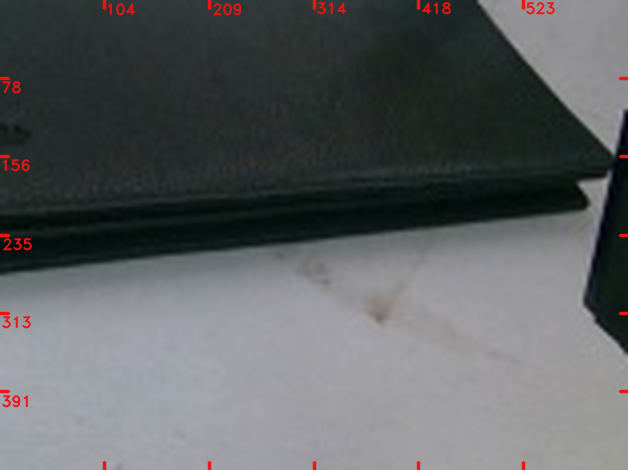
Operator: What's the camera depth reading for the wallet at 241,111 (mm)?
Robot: Looking through the camera, the wallet at 241,111 is about 232 mm away.
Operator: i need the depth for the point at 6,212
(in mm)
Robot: The depth at the point at 6,212 is 186 mm.
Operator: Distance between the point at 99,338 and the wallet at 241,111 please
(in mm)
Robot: The 3D distance between the point at 99,338 and the wallet at 241,111 comes to 73 mm.
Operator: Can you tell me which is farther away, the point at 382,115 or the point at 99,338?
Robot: Between the point at 99,338 and the point at 382,115, the one that lies farther from the camera is the point at 382,115.
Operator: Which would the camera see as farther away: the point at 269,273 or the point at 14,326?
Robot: Depth comparison of the point at 269,273 and the point at 14,326: the farther is the point at 269,273.
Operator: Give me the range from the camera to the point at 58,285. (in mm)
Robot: In camera coordinates, the point at 58,285 has a depth of 200 mm.
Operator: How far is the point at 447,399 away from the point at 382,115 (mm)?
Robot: The real-world distance between the point at 447,399 and the point at 382,115 is approximately 77 mm.
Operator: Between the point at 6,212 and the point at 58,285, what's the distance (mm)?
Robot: Taking depth into account, the point at 6,212 and the point at 58,285 are 23 mm apart.
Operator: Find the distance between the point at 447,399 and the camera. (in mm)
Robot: The point at 447,399 lies at roughly 216 mm from the camera.
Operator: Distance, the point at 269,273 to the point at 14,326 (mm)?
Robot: Between the point at 269,273 and the point at 14,326, the distance is 65 mm.
